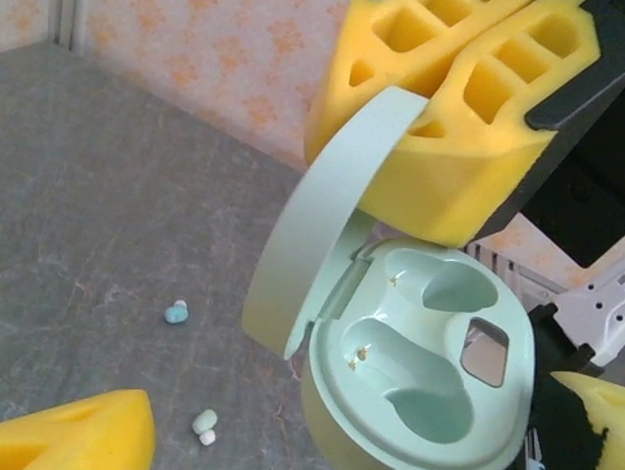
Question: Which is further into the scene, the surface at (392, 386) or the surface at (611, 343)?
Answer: the surface at (611, 343)

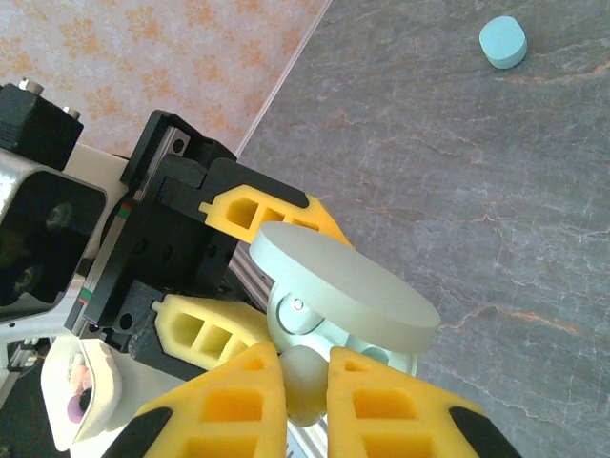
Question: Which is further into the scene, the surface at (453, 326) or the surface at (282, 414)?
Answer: the surface at (453, 326)

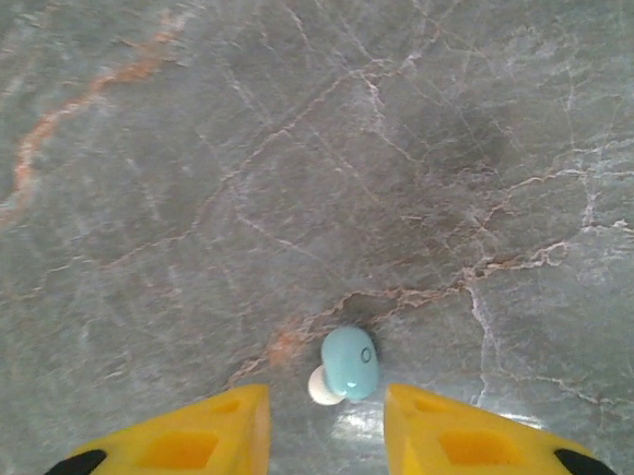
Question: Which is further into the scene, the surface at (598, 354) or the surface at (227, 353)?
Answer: the surface at (227, 353)

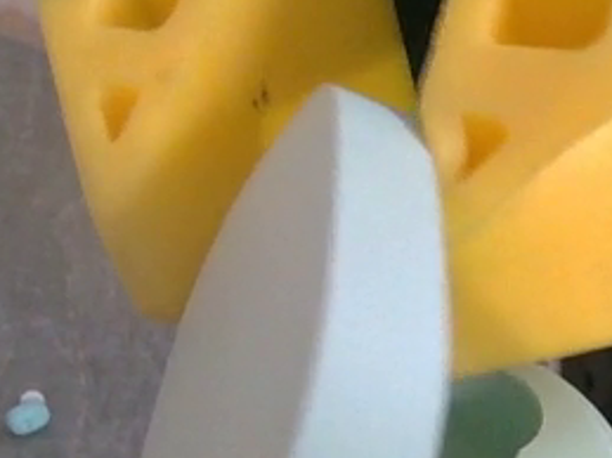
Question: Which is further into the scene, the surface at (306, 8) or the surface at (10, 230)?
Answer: the surface at (10, 230)

